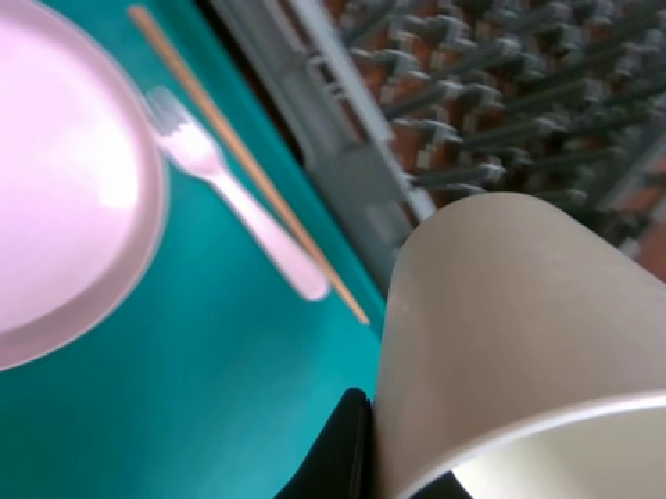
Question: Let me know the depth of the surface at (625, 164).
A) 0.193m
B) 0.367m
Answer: B

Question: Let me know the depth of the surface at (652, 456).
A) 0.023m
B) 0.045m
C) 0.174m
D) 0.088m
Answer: D

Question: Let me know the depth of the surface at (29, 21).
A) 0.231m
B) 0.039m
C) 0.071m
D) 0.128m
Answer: A

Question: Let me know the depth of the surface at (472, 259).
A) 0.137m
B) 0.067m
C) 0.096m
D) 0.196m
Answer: C

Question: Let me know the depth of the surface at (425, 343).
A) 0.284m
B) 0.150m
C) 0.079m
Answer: C

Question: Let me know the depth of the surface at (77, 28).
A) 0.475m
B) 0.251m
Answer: B

